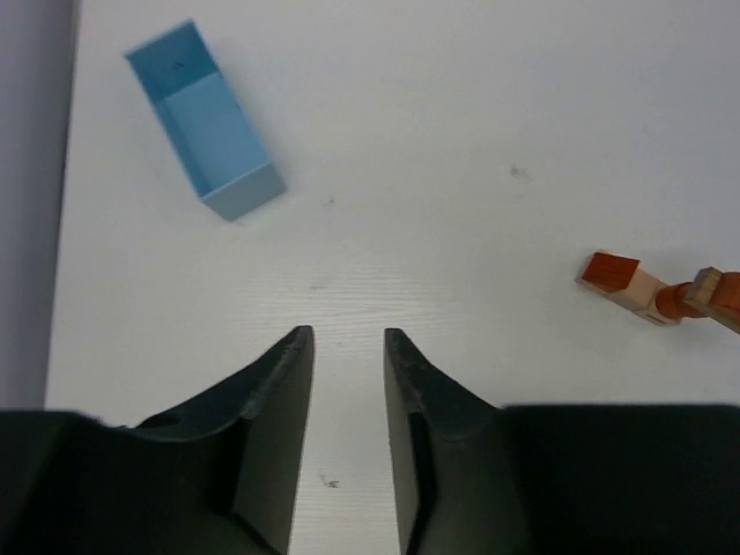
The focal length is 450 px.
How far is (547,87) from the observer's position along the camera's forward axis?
19.14 inches

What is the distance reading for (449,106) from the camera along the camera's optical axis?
487 millimetres

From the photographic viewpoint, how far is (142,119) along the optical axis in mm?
501

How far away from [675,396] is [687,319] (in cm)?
7.5

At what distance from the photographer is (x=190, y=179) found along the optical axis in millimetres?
411

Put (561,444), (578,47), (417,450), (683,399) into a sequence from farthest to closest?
(578,47) > (683,399) > (417,450) > (561,444)

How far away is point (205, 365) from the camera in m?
0.447

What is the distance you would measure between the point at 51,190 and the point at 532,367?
1.822ft

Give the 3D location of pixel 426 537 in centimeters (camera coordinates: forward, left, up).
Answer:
(7.2, -1.0, -4.1)

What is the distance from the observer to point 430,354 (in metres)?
0.440

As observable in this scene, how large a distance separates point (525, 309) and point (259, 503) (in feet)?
1.329

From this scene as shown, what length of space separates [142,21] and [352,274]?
39.3 cm

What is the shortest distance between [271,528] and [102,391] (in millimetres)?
439

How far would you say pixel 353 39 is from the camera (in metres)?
0.507

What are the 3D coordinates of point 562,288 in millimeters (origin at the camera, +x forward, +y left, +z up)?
(446, -195, -4)

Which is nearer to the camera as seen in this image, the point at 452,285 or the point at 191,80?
the point at 452,285

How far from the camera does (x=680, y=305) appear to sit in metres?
0.373

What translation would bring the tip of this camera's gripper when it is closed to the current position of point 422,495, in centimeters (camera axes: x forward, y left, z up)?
(-9.2, -1.3, -1.0)

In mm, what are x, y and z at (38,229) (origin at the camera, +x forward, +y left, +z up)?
(489, 358, 61)

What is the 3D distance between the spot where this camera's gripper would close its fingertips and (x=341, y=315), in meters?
0.302

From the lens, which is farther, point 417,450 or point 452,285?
point 452,285

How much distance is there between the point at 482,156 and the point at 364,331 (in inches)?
8.70

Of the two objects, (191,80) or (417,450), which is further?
(191,80)

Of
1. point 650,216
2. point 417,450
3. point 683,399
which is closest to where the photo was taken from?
point 417,450

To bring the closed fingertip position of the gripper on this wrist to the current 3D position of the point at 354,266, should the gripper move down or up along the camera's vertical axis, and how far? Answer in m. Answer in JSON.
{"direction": "up", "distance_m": 0.035}

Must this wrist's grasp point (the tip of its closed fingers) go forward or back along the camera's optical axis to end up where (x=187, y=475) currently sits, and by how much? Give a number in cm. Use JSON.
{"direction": "back", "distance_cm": 9.9}

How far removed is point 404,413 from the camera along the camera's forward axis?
8.3 centimetres
